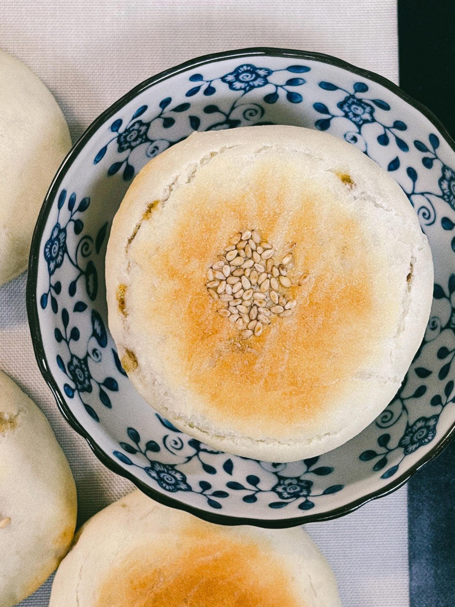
Prompt: Test: the baked bun at (310, 278) width greater than 70 millimeters?
Response: Yep.

